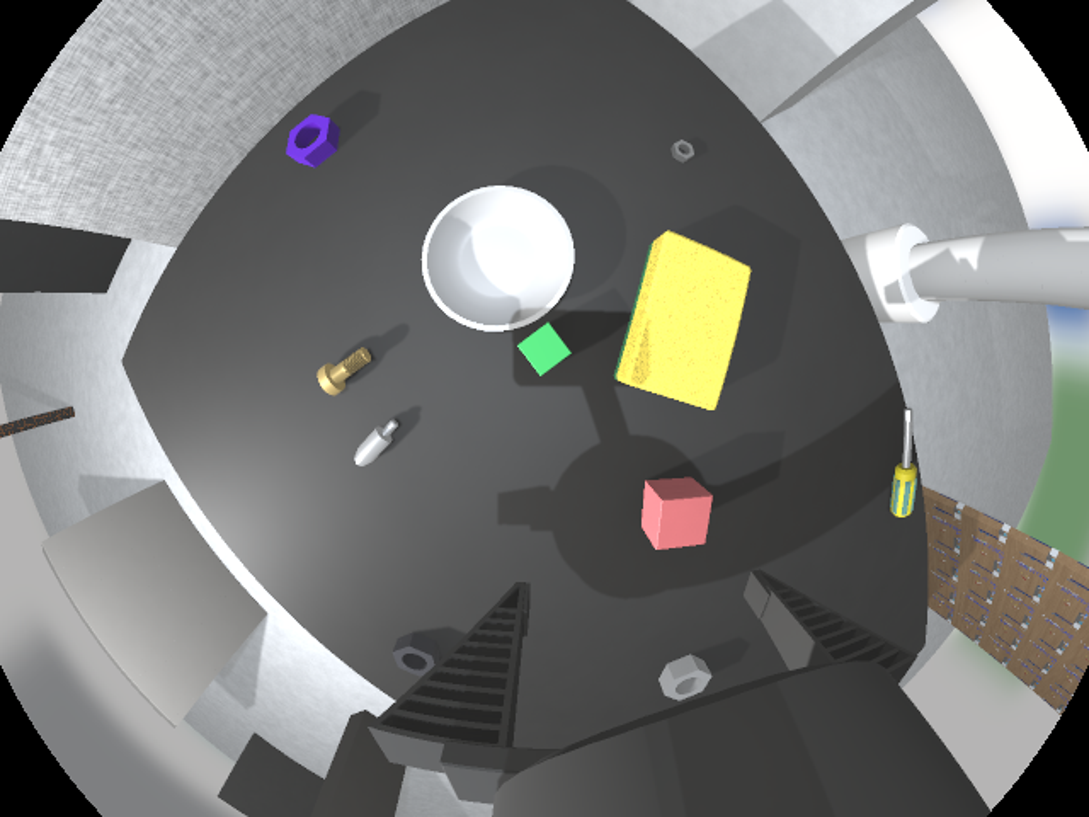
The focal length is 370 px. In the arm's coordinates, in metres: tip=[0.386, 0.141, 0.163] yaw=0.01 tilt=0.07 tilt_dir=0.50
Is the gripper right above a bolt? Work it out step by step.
Bolt: pixel (336, 377)
Going straight down, the gripper lands at: (590, 476)
Gap right in the image ~ -0.151 m
Gap up in the image ~ 0.062 m
Image right, in the arm's axes = (cos(yaw), sin(yaw)) = (cos(0.01), sin(0.01)) = (1.000, 0.010)
Image up, in the arm's axes = (-sin(yaw), cos(yaw)) = (-0.010, 1.000)
Move = gap right * image right + gap up * image up = -0.151 * (1.000, 0.010) + 0.062 * (-0.010, 1.000) = (-0.152, 0.060) m
New position = tip + move = (0.386, 0.141) + (-0.152, 0.060) = (0.234, 0.201) m
Distance to move = sqrt((-0.152)**2 + 0.060**2) = 0.163 m
Lined up (within 0.02 m)? 0.163 >= 0.02, so no
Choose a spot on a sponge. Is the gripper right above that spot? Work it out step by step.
Sponge: pixel (683, 320)
Going straight down, the gripper lands at: (590, 476)
Gap right in the image ~ 0.041 m
Gap up in the image ~ 0.095 m
Image right, in the arm's axes = (cos(yaw), sin(yaw)) = (cos(0.01), sin(0.01)) = (1.000, 0.010)
Image up, in the arm's axes = (-sin(yaw), cos(yaw)) = (-0.010, 1.000)
Move = gap right * image right + gap up * image up = 0.041 * (1.000, 0.010) + 0.095 * (-0.010, 1.000) = (0.040, 0.095) m
New position = tip + move = (0.386, 0.141) + (0.040, 0.095) = (0.426, 0.236) m
Distance to move = sqrt(0.040**2 + 0.095**2) = 0.103 m
Lined up (within 0.02 m)? 0.103 >= 0.02, so no
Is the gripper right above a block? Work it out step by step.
Block: pixel (676, 513)
Going straight down, the gripper lands at: (590, 476)
Gap right in the image ~ 0.045 m
Gap up in the image ~ -0.011 m
Image right, in the arm's axes = (cos(yaw), sin(yaw)) = (cos(0.01), sin(0.01)) = (1.000, 0.010)
Image up, in the arm's axes = (-sin(yaw), cos(yaw)) = (-0.010, 1.000)
Move = gap right * image right + gap up * image up = 0.045 * (1.000, 0.010) + (-0.011) * (-0.010, 1.000) = (0.045, -0.011) m
New position = tip + move = (0.386, 0.141) + (0.045, -0.011) = (0.431, 0.130) m
Distance to move = sqrt(0.045**2 + (-0.011)**2) = 0.046 m
Lined up (within 0.02 m)? 0.046 >= 0.02, so no
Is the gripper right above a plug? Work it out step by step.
Plug: pixel (375, 443)
Going straight down, the gripper lands at: (590, 476)
Gap right in the image ~ -0.129 m
Gap up in the image ~ 0.022 m
Image right, in the arm's axes = (cos(yaw), sin(yaw)) = (cos(0.01), sin(0.01)) = (1.000, 0.010)
Image up, in the arm's axes = (-sin(yaw), cos(yaw)) = (-0.010, 1.000)
Move = gap right * image right + gap up * image up = -0.129 * (1.000, 0.010) + 0.022 * (-0.010, 1.000) = (-0.129, 0.021) m
New position = tip + move = (0.386, 0.141) + (-0.129, 0.021) = (0.257, 0.162) m
Distance to move = sqrt((-0.129)**2 + 0.021**2) = 0.131 m
Lined up (within 0.02 m)? 0.131 >= 0.02, so no
